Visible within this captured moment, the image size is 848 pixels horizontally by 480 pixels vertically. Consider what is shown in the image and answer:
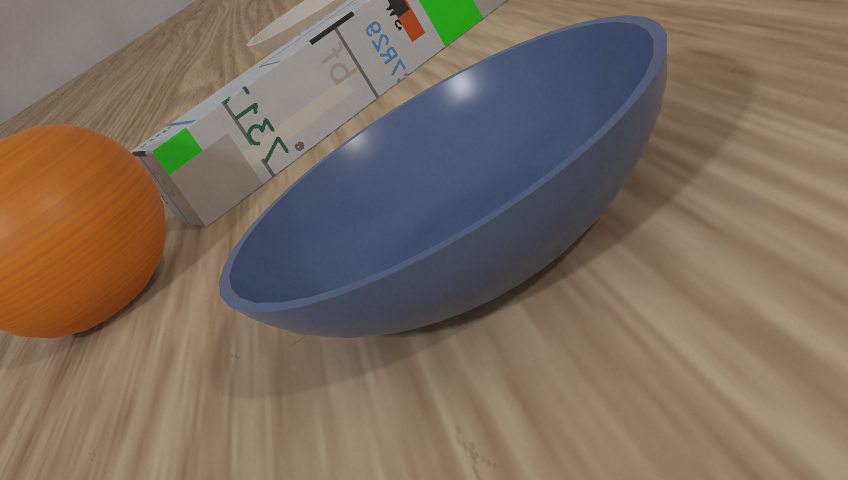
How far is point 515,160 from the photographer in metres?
0.261

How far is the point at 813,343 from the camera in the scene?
0.143m

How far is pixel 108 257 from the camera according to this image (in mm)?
340

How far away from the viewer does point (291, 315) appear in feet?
0.624

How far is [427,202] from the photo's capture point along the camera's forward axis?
26.8 cm

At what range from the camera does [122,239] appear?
0.343 m

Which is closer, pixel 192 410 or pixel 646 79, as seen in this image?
pixel 646 79

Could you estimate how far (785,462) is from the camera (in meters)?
0.126

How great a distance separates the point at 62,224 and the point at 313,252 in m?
0.120

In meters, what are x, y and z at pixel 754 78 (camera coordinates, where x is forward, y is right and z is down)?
(0.236, 0.082, -0.040)

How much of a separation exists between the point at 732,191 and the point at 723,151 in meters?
0.020

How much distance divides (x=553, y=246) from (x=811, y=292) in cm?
5.0

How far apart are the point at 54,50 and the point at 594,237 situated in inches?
143.44

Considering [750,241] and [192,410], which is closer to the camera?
[750,241]

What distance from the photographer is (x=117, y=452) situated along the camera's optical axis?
25.2cm

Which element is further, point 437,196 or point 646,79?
point 437,196

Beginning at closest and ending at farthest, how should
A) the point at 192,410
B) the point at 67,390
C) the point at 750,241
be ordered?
1. the point at 750,241
2. the point at 192,410
3. the point at 67,390

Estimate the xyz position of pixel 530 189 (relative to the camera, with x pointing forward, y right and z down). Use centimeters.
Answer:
(17.3, 1.9, -0.9)

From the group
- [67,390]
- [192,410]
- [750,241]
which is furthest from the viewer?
[67,390]

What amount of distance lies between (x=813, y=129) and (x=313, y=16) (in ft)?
1.545

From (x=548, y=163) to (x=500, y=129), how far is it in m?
0.024

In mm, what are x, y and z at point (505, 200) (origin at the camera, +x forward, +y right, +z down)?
(245, 21, -10)

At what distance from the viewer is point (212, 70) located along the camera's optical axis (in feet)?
3.226
